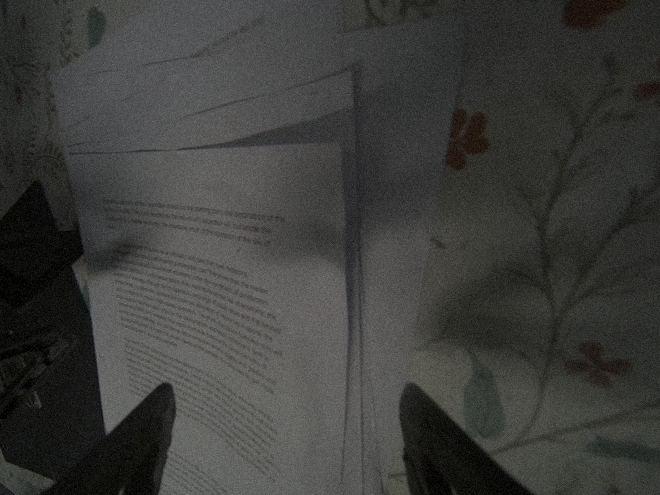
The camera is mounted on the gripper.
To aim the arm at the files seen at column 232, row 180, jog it 2.6 centimeters left and 5.1 centimeters up.
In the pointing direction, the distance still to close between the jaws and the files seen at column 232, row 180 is 7.5 centimeters.
